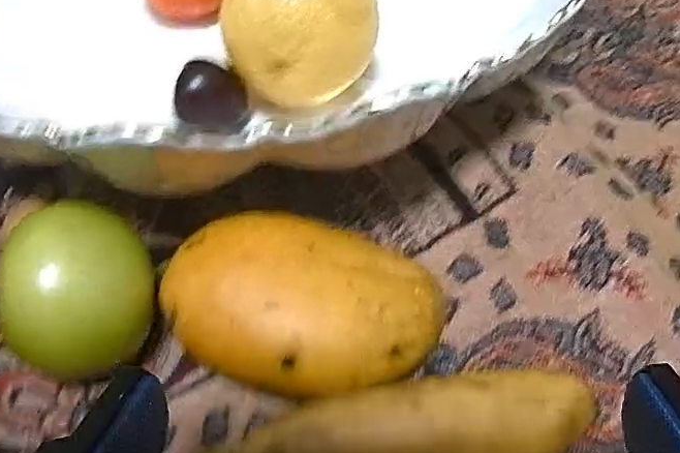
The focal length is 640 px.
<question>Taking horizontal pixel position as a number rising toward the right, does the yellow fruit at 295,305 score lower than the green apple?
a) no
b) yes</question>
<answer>a</answer>
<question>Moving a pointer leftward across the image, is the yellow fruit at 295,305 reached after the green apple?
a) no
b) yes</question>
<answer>a</answer>
